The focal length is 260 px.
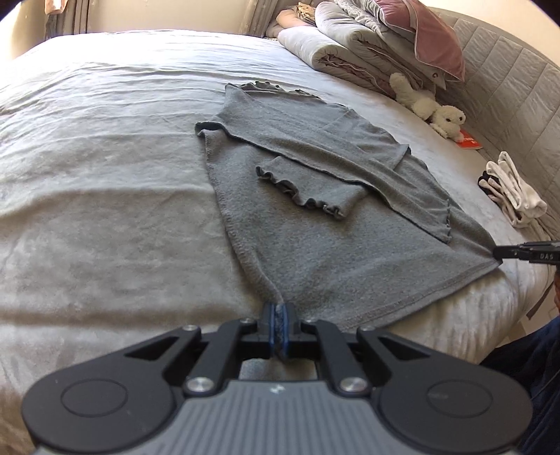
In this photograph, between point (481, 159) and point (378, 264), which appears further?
point (481, 159)

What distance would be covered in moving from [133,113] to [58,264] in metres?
0.24

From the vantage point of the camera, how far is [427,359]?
63 millimetres

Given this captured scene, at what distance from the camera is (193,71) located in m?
0.44

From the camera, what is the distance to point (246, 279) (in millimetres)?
170

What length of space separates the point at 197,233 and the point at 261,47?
111.3 centimetres

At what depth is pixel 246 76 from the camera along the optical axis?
0.50 meters

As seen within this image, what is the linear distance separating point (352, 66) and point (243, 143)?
79.1 cm

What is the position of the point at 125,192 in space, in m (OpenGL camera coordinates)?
(-0.122, 0.043, -0.183)

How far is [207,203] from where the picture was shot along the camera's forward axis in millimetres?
202

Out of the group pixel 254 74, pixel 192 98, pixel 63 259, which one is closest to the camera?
pixel 63 259

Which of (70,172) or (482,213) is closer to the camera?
(70,172)

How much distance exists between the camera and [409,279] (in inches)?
8.06

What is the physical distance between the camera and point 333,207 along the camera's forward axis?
227 mm

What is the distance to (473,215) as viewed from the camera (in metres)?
0.37

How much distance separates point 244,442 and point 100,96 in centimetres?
47.7

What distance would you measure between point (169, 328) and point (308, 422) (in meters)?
0.11

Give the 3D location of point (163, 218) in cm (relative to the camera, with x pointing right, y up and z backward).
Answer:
(-8.4, 2.1, -18.2)

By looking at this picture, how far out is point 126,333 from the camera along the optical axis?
0.12 metres

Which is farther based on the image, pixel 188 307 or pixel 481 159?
pixel 481 159

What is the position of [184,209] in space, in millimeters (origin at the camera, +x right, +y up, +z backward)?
(-71, 28, -192)

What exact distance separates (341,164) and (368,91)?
66.2 centimetres

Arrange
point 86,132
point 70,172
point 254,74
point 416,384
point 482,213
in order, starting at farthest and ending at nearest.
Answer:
point 254,74
point 482,213
point 86,132
point 70,172
point 416,384
